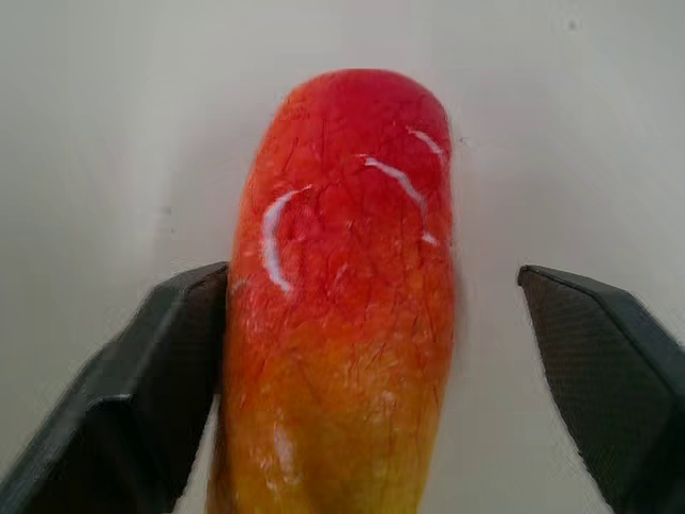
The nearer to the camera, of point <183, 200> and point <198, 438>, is point <198, 438>.
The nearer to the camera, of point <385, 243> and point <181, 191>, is point <385, 243>.
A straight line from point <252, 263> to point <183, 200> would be 2 inches long.
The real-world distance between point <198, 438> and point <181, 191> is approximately 3 inches.
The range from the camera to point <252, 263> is 3 inches.
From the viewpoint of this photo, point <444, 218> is 3 inches away.
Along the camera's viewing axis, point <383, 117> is 4 inches out.
